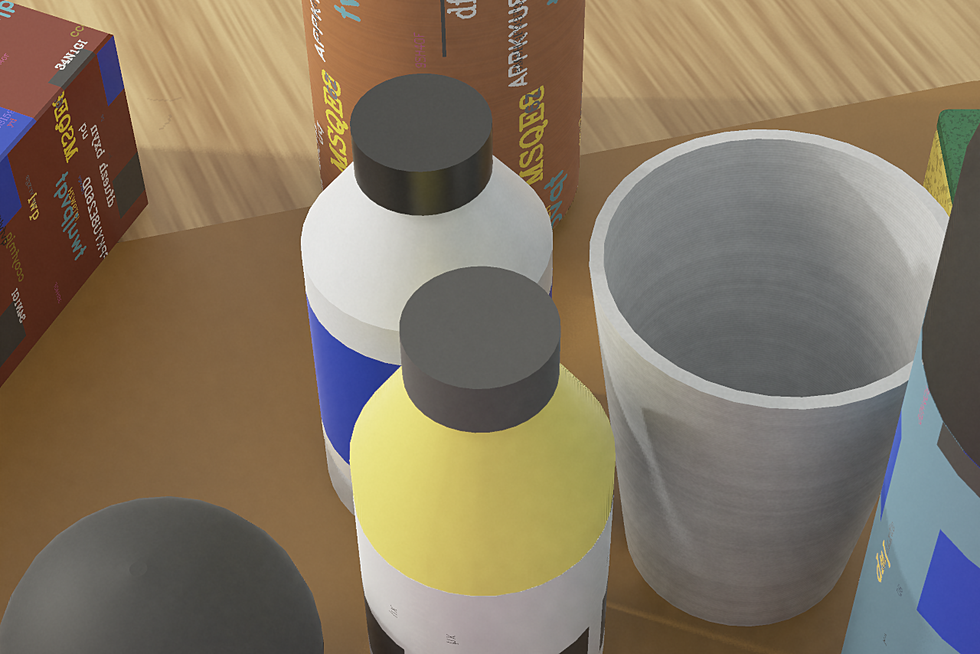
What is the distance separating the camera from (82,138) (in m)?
0.505

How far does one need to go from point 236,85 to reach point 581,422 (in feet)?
0.816

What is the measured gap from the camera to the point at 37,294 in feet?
1.673

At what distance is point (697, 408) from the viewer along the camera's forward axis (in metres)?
0.385

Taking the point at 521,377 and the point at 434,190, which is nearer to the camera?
the point at 521,377

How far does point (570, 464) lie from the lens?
1.213 ft

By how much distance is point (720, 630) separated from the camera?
458mm

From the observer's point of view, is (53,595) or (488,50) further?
(488,50)

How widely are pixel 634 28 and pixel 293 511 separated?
0.674 ft

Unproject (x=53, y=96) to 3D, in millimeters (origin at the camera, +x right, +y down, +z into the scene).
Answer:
(-110, -58, 487)

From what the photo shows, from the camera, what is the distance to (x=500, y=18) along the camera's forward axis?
18.34 inches

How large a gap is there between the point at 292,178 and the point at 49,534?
13.5 centimetres

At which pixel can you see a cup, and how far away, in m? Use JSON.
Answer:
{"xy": [763, 315], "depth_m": 0.460}

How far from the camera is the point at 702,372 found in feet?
1.547

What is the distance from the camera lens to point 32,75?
492mm

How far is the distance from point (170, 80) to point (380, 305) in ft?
0.659

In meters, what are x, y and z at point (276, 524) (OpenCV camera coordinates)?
(-0.053, 0.049, 0.479)

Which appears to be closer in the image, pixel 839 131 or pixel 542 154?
pixel 542 154
